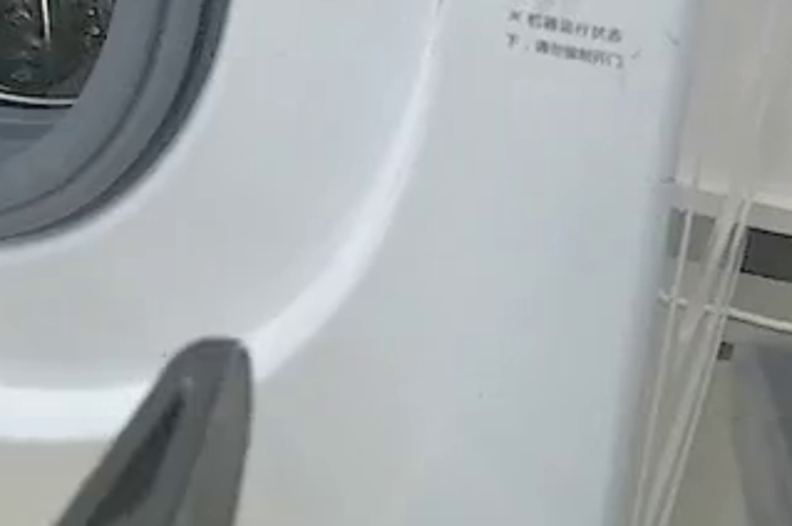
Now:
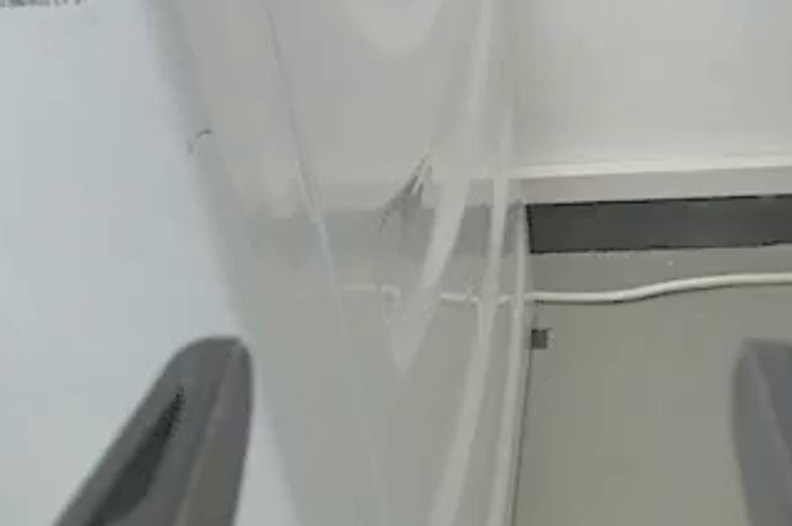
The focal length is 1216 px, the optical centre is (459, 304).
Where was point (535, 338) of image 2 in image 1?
[722, 350]
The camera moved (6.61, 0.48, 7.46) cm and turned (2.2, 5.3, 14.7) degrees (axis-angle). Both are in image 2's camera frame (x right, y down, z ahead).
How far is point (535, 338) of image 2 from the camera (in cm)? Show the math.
Match in image 1: (722, 350)
Lens distortion: small
Corrected for the turn = (722, 350) rotated by (-2.2, -5.3, -14.7) degrees = (617, 342)
Parallax in x = 617 - 535 = 82 px
Pixels from centre = 617 - 459 = 158 px
Depth = (focal length * move right - pixels from centre * move ahead) / parallax = (1216 * 6.61 - 158 * 7.46) / 82 = (8037.76 - 1178.68) / 82 = 6859.08 / 82 = 83.6 cm
